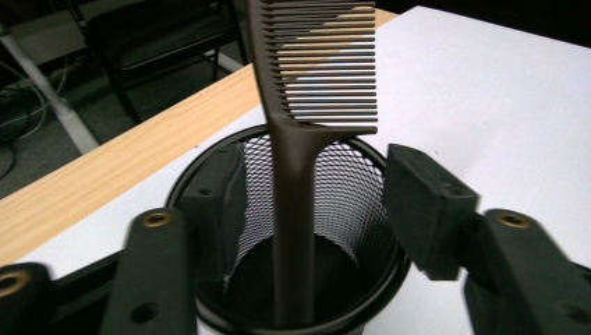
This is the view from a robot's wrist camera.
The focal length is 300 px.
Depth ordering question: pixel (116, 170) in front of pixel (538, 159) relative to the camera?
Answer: No
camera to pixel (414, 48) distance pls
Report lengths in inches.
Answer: 14.5
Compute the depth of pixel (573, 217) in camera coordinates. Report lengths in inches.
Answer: 8.3
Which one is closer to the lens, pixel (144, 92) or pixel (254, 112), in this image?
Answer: pixel (254, 112)
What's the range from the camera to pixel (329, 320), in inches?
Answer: 3.3
